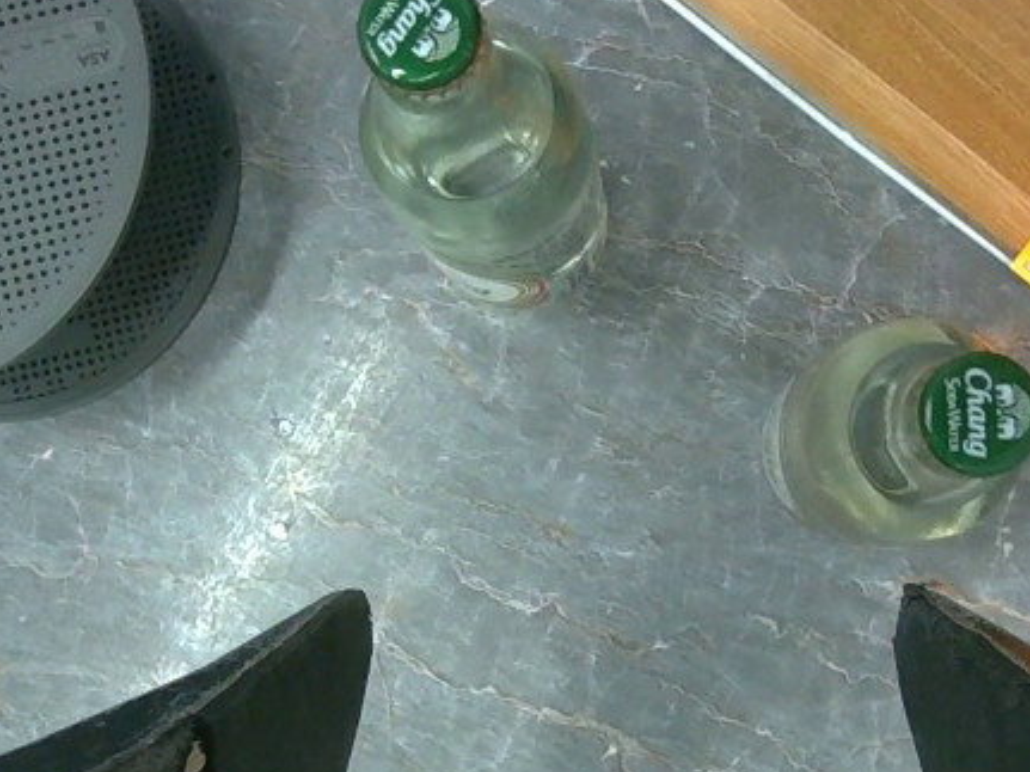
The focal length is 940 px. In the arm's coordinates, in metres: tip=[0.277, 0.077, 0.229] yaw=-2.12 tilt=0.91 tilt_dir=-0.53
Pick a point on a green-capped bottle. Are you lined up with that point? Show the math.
Green-capped bottle: at (474, 123)
Where the gripper would land if lowered vertically: (647, 564)
Error right in the picture ~ -0.039 m
Error up in the picture ~ 0.111 m
Picture right, in the arm's axes = (cos(yaw), sin(yaw)) = (cos(-2.12), sin(-2.12)) = (-0.522, -0.853)
Picture up, in the arm's axes = (-sin(yaw), cos(yaw)) = (0.853, -0.522)
Move = error right * picture right + error up * picture up = -0.039 * (-0.522, -0.853) + 0.111 * (0.853, -0.522) = (0.115, -0.025) m
New position = tip + move = (0.277, 0.077) + (0.115, -0.025) = (0.392, 0.052) m
Length of the move = sqrt(0.115**2 + (-0.025)**2) = 0.118 m
Lined up (within 0.02 m)? 0.118 >= 0.02, so no
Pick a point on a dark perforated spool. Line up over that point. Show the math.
Dark perforated spool: at (146, 297)
Where the gripper would land if lowered vertically: (647, 564)
Error right in the picture ~ -0.195 m
Error up in the picture ~ 0.107 m
Picture right, in the arm's axes = (cos(yaw), sin(yaw)) = (cos(-2.12), sin(-2.12)) = (-0.522, -0.853)
Picture up, in the arm's axes = (-sin(yaw), cos(yaw)) = (0.853, -0.522)
Move = error right * picture right + error up * picture up = -0.195 * (-0.522, -0.853) + 0.107 * (0.853, -0.522) = (0.193, 0.110) m
New position = tip + move = (0.277, 0.077) + (0.193, 0.110) = (0.470, 0.187) m
Length of the move = sqrt(0.193**2 + 0.110**2) = 0.222 m
Lined up before moving (within 0.02 m)? 0.222 >= 0.02, so no
